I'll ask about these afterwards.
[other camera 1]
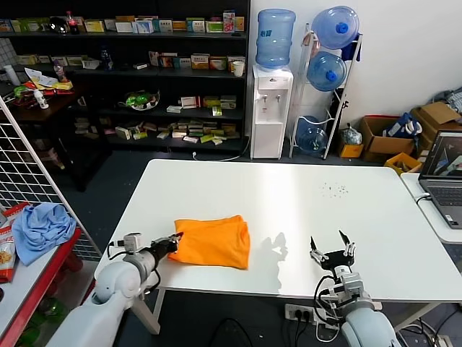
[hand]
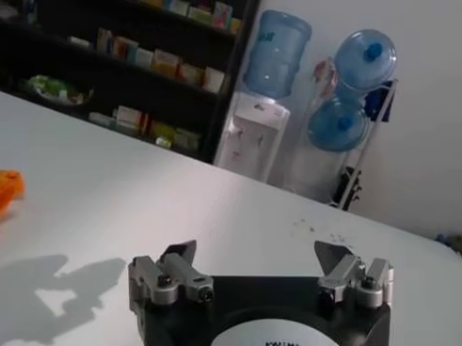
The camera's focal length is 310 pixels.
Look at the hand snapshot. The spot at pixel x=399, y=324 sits 36 cm from the camera.
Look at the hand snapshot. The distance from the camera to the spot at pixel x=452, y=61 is 165 cm.
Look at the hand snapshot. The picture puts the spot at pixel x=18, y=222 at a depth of 33 cm.
